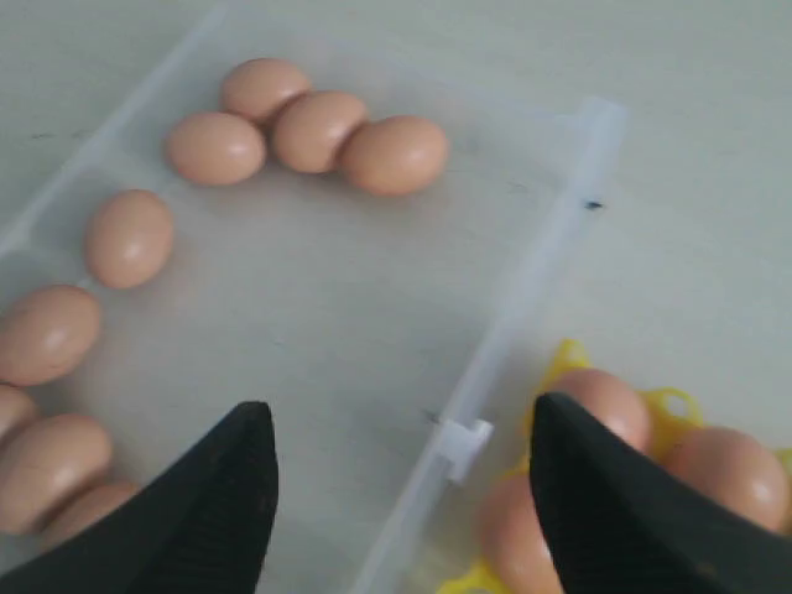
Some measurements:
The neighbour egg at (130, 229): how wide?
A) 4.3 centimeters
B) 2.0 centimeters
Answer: A)
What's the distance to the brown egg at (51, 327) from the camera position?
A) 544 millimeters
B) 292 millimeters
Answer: B)
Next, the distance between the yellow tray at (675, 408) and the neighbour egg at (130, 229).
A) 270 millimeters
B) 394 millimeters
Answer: A)
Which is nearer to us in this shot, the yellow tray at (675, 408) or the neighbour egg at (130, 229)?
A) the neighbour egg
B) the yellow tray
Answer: B)
